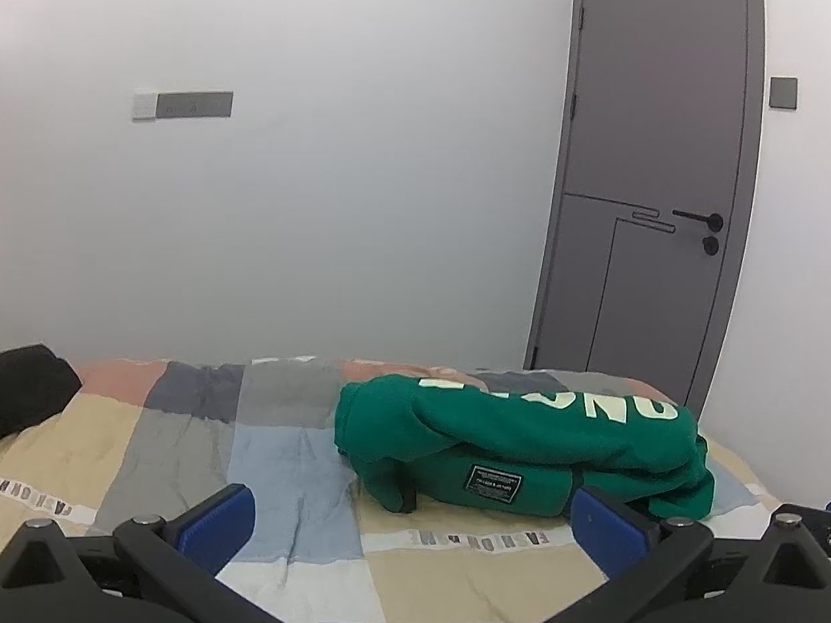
Q: Hey, how wide's the green sweatshirt? No need to be exact. Tell me briefly.
A: That'd be about 142 mm.
Q: Give me the range from the camera to the green sweatshirt. No need to be exact. Tell me briefly.
A: Around 529 mm.
